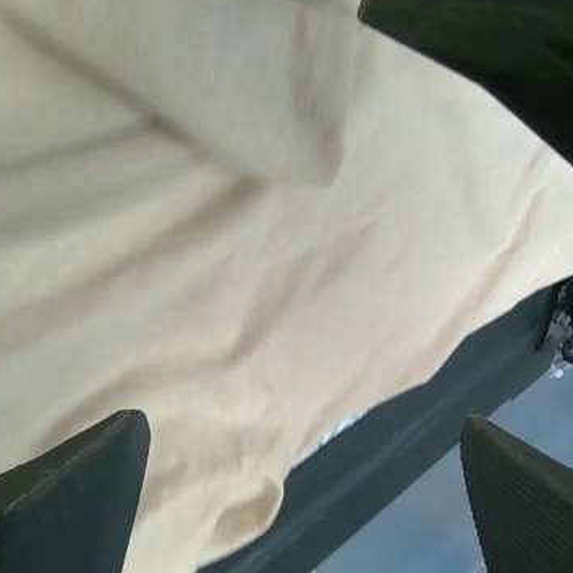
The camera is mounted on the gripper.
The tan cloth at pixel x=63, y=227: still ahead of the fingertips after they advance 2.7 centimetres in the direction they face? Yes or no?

Yes.

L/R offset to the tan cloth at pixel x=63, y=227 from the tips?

Left: 62 millimetres.

